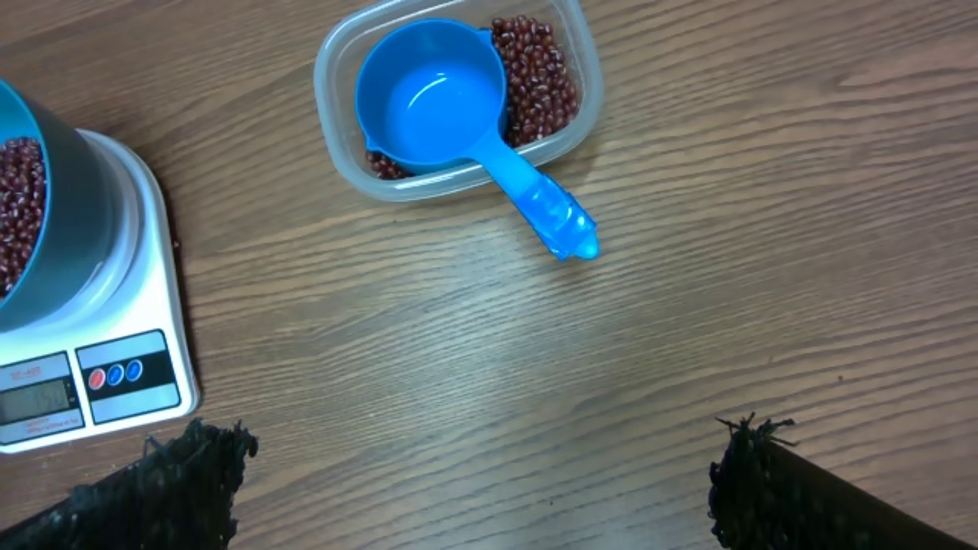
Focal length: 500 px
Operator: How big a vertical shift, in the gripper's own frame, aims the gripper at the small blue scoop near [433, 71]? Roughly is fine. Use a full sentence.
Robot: From the hand camera's perspective, the small blue scoop near [433, 71] is offset from the gripper centerline by 6 cm up.
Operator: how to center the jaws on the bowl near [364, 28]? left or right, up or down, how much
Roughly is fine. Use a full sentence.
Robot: For the TCP to aim directly at the bowl near [364, 28], the required in-plane correction is 7 cm left and 8 cm up.
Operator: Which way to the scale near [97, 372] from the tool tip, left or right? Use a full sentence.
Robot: In this image, the scale near [97, 372] sits on the gripper's left.
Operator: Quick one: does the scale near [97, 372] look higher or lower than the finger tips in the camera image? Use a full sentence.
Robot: In the camera image, the scale near [97, 372] appears higher than the finger tips.
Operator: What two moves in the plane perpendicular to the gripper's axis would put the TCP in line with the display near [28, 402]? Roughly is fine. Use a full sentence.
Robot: Aligning the claw with the display near [28, 402] in the gripper's frame takes 32 cm left and 16 cm down.
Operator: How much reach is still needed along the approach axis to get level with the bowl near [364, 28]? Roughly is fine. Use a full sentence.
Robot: The approach depth from the fingertips to the bowl near [364, 28] is about 25 cm.
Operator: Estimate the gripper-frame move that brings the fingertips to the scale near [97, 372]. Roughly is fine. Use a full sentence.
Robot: The TCP reaches the scale near [97, 372] after a tool-frame translation of 27 cm left, 13 cm down and 21 cm forward.
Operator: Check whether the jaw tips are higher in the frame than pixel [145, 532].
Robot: Yes.
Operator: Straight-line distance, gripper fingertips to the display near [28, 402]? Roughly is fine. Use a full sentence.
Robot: The distance from the fingertips to the display near [28, 402] is 41 cm.
